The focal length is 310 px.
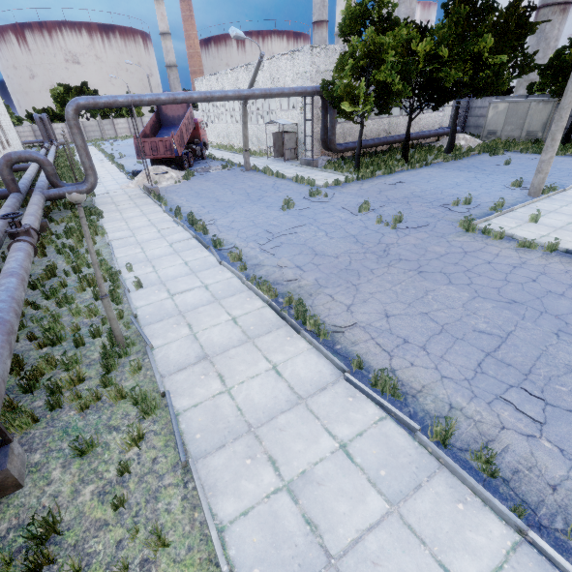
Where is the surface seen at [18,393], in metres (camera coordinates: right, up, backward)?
(-5.17, -2.08, -5.83)

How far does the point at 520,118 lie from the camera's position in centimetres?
2861

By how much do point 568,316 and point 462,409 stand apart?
4236 mm

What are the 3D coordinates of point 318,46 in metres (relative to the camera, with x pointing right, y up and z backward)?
(2.40, 17.56, -23.04)

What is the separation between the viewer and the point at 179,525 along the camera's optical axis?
3861 millimetres

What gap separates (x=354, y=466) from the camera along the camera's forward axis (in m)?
4.41

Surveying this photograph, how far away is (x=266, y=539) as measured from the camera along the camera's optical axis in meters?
3.71

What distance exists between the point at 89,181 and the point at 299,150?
17112 mm

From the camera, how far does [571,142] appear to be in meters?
26.3

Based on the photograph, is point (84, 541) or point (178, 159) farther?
point (178, 159)

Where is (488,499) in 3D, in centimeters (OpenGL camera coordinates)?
(252, -267, -391)

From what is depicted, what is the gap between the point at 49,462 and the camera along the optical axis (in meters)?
4.63

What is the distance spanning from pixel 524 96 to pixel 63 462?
42695mm

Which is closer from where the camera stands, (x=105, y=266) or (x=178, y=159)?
(x=105, y=266)

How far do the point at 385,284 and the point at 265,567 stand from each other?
6870 mm

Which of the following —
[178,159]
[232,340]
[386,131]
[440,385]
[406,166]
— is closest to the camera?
[440,385]

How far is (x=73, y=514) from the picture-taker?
3999 mm

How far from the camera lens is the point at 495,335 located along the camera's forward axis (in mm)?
6702

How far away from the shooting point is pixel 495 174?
756 inches

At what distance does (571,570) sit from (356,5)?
2366 cm

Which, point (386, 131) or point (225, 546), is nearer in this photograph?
point (225, 546)

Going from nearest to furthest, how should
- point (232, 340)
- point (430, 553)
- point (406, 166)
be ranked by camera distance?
1. point (430, 553)
2. point (232, 340)
3. point (406, 166)

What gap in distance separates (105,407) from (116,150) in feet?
163
